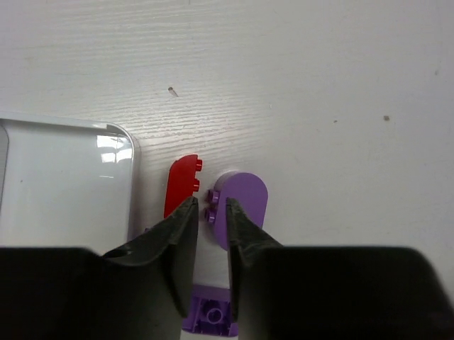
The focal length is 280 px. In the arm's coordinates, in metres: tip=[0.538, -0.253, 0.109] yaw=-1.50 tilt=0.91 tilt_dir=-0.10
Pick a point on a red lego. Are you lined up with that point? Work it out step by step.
Red lego: at (183, 183)
Where the gripper would land if lowered straight down: (197, 195)
Offset right in the image ≈ -0.010 m
Offset up in the image ≈ 0.009 m
Image right, in the arm's axes = (cos(yaw), sin(yaw)) = (cos(-1.50), sin(-1.50)) = (0.071, -0.997)
Image up, in the arm's axes = (-sin(yaw), cos(yaw)) = (0.997, 0.071)
Move = offset right × image right + offset up × image up = -0.010 × (0.071, -0.997) + 0.009 × (0.997, 0.071) = (0.008, 0.011) m
Goal = tip + move = (0.538, -0.253) + (0.008, 0.011) = (0.546, -0.242) m
Distance to move = √(0.008² + 0.011²) = 0.014 m
Lined up (within 0.02 m)? 0.014 < 0.02, so yes
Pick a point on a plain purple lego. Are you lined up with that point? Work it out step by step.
Plain purple lego: at (243, 187)
Where the gripper would land if lowered straight down: (197, 195)
Offset right in the image ≈ 0.035 m
Offset up in the image ≈ 0.007 m
Image right, in the arm's axes = (cos(yaw), sin(yaw)) = (cos(-1.50), sin(-1.50)) = (0.071, -0.997)
Image up, in the arm's axes = (-sin(yaw), cos(yaw)) = (0.997, 0.071)
Move = offset right × image right + offset up × image up = 0.035 × (0.071, -0.997) + 0.007 × (0.997, 0.071) = (0.009, -0.034) m
Goal = tip + move = (0.538, -0.253) + (0.009, -0.034) = (0.547, -0.287) m
Distance to move = √(0.009² + (-0.034)²) = 0.035 m
Lined up (within 0.02 m)? 0.035 ≥ 0.02, so no
